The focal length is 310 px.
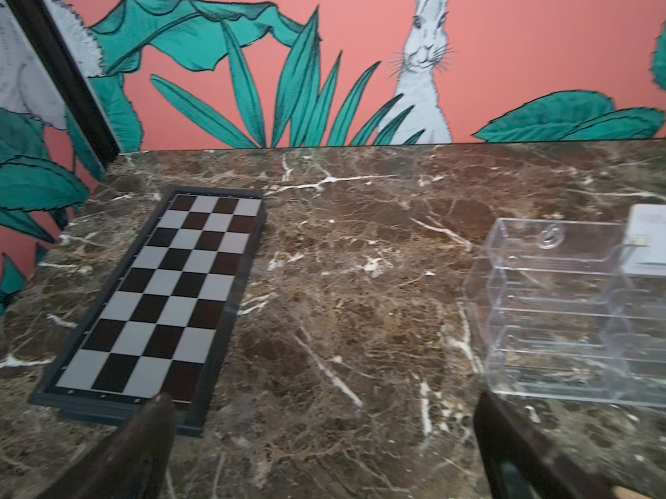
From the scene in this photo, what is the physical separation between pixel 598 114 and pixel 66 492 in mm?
760

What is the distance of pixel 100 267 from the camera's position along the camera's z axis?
13.80 inches

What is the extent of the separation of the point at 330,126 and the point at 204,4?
0.24 metres

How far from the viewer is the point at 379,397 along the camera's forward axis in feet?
0.90

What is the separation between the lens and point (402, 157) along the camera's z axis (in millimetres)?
501

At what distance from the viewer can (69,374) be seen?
240mm

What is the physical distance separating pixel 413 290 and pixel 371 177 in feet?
0.64

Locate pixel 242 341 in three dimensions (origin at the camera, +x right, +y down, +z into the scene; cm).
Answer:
(-8.9, 8.3, 30.1)

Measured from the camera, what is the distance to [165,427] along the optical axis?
92 millimetres

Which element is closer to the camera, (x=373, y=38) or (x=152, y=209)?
(x=152, y=209)

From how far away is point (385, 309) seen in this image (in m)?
0.33

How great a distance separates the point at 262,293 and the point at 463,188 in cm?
31.9

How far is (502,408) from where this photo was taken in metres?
0.09

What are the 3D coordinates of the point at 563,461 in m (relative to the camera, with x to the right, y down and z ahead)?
(0.048, 0.042, 0.069)

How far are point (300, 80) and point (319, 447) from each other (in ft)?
1.51

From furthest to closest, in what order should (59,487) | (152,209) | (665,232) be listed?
1. (152,209)
2. (665,232)
3. (59,487)

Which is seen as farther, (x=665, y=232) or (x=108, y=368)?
(x=665, y=232)

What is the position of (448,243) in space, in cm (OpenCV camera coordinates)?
(14.2, -0.8, 38.7)

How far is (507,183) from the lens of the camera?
461 mm

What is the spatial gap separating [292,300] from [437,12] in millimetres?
424

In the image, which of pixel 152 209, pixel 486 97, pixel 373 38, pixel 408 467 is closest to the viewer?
pixel 408 467

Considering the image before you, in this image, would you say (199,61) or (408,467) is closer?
(408,467)

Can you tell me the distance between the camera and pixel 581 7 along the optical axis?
437 mm
